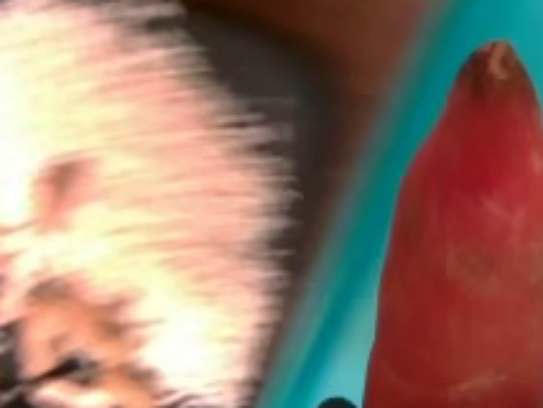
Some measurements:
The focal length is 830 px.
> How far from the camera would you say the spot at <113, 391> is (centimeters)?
29.9 cm
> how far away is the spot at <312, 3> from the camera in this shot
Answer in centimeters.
23.7 cm
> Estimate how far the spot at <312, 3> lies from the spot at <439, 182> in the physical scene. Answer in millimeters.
168 mm
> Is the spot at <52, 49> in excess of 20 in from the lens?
no
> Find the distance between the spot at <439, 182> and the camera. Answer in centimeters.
7.9 cm
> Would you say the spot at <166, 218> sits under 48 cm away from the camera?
yes
